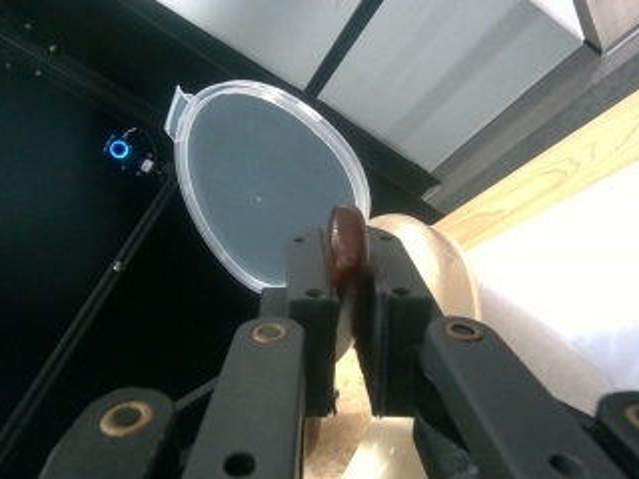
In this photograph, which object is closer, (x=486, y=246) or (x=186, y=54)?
(x=486, y=246)

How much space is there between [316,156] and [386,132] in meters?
1.810

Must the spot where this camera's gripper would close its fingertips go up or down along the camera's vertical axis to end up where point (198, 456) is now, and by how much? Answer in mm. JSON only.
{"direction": "down", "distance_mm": 18}

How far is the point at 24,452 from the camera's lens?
3.103ft

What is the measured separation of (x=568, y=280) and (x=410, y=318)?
0.909 feet

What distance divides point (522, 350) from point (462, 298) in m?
0.044

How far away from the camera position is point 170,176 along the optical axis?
1.435 meters

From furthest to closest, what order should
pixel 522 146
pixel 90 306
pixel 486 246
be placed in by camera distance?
pixel 522 146 → pixel 90 306 → pixel 486 246

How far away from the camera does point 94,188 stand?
4.289ft

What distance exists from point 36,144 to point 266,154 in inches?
52.45

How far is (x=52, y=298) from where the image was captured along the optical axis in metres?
1.110

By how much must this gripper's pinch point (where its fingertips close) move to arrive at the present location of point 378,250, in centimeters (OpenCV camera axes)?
(0.9, -0.4, -1.4)

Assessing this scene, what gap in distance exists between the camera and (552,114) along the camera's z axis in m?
1.605

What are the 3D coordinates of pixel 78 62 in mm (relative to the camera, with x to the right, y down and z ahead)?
(-801, -589, 1400)

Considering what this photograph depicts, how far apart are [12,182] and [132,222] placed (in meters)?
0.338

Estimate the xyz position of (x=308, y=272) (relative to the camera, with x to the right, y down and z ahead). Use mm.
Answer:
(-2, 7, 90)

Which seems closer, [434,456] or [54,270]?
[434,456]

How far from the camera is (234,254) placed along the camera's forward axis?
0.323 m

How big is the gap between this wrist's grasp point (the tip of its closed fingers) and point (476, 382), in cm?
5.7

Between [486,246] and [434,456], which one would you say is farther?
[486,246]

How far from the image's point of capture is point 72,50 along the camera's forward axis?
1.383m

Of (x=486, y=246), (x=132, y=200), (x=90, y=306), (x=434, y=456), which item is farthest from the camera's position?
(x=132, y=200)

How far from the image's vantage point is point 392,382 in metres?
0.081

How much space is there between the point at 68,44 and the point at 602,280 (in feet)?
5.314

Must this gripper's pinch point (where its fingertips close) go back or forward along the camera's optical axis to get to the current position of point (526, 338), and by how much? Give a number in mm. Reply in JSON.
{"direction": "forward", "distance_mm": 88}

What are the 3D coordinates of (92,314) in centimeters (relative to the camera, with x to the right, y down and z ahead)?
(-61.3, 20.2, 114.3)

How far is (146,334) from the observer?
3.934 feet
